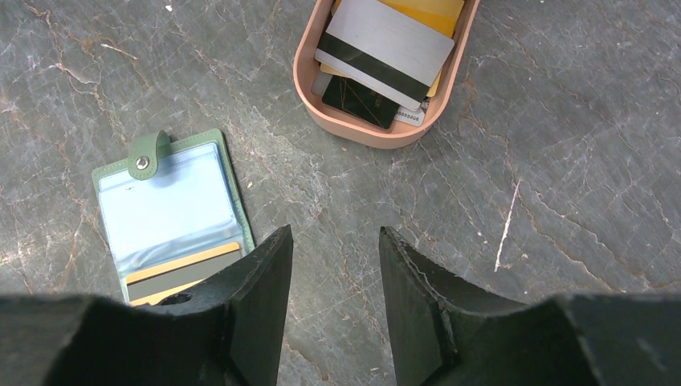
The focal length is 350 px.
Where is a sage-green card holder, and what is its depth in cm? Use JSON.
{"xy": [171, 208], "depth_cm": 25.2}
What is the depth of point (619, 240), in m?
0.240
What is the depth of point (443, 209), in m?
0.249
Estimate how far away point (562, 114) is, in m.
0.253
